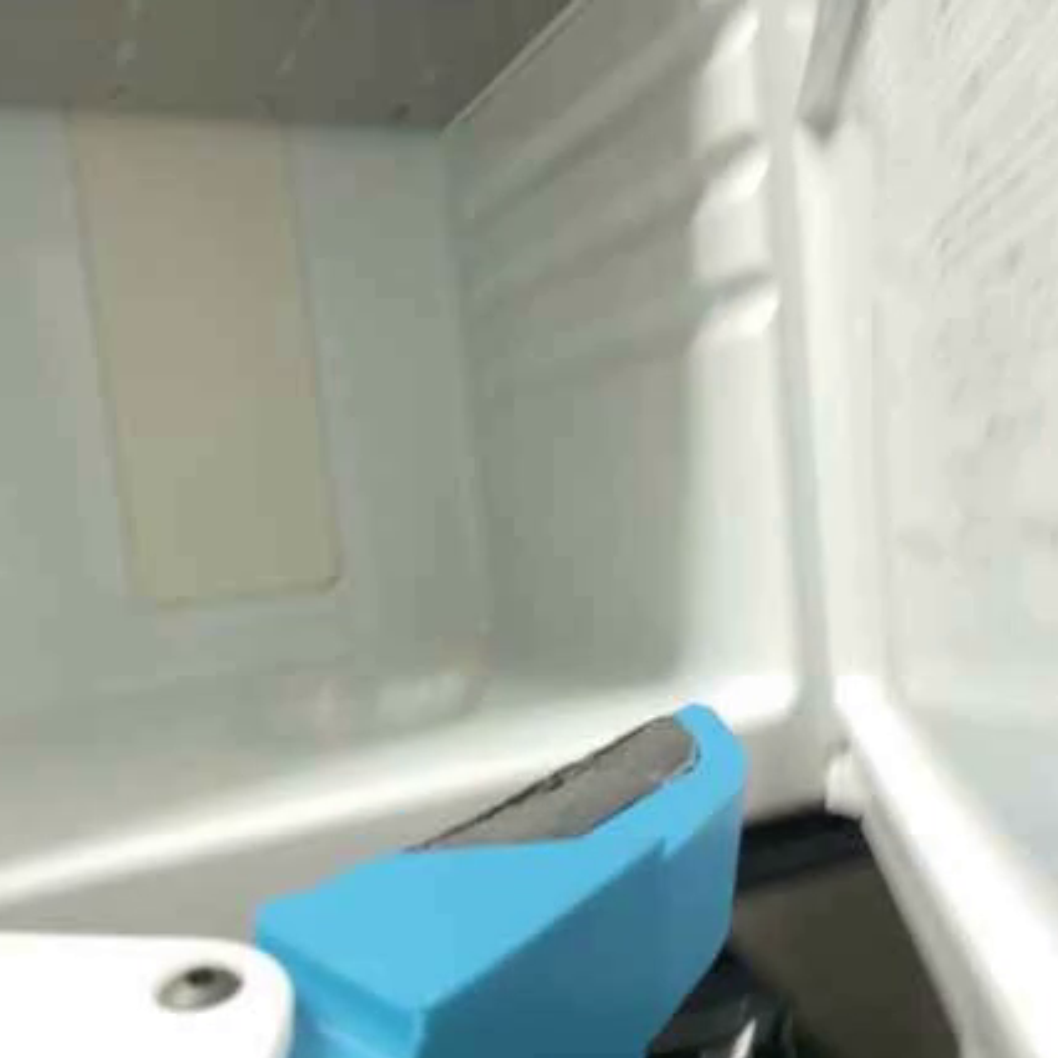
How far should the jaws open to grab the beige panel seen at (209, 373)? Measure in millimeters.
99
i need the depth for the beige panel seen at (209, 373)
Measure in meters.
0.537
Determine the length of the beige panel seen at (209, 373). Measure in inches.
8.8
